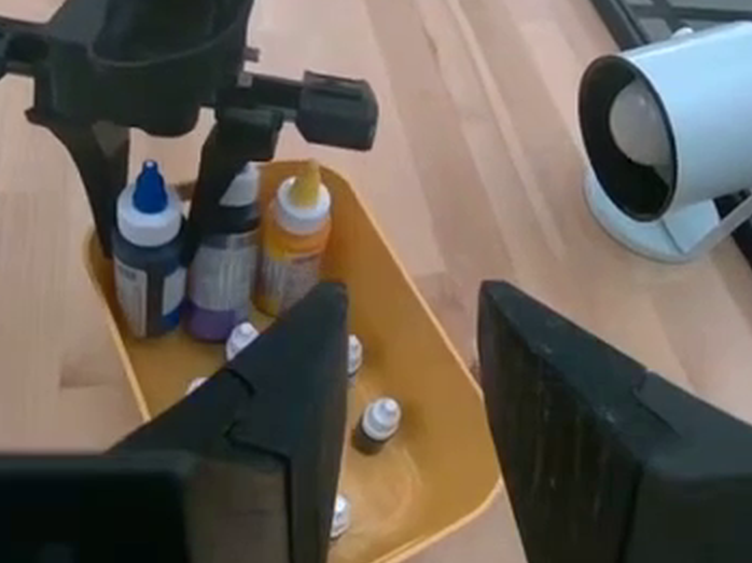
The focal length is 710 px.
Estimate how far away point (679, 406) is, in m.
0.07
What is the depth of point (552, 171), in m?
0.54
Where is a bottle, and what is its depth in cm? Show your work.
Location: (147, 240)
Endpoints: (113, 250), (181, 247)
Size in pixels = √((181 − 113)² + (250 − 247)²) = 68 px
Actual size ≈ 3.1 cm
Distance = focal length × actual size ÷ size in pixels = 710 × 3.1 ÷ 68 = 32.4 cm
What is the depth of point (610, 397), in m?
0.07
